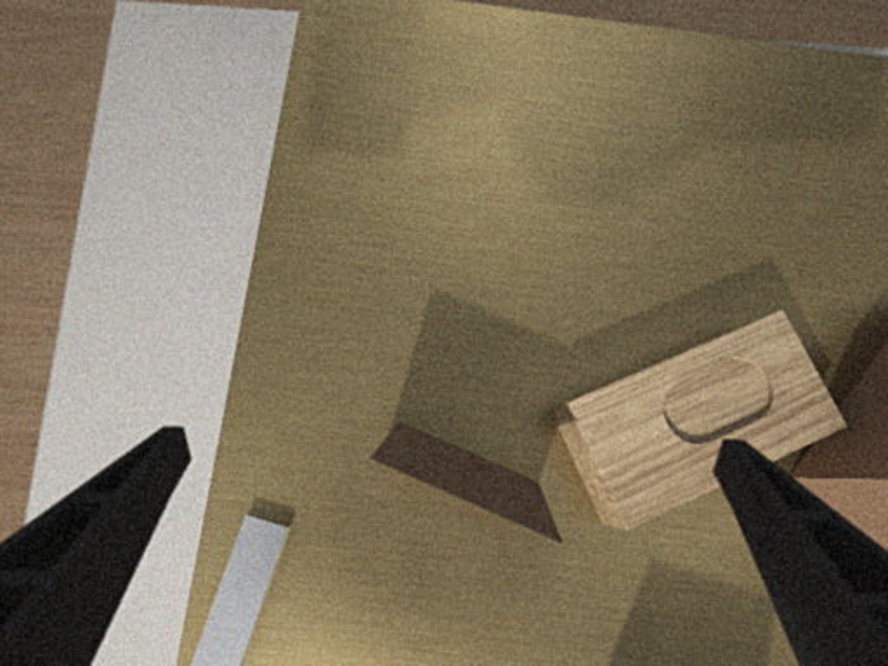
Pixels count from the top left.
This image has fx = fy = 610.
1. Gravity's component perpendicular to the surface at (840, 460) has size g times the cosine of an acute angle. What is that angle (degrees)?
90
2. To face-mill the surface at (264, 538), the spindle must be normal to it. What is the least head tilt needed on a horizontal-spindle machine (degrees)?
90
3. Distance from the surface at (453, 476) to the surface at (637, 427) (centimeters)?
7
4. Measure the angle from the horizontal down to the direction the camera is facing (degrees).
77
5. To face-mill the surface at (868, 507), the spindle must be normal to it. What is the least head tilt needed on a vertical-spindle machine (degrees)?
90
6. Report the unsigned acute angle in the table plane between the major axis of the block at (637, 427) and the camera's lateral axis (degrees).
23
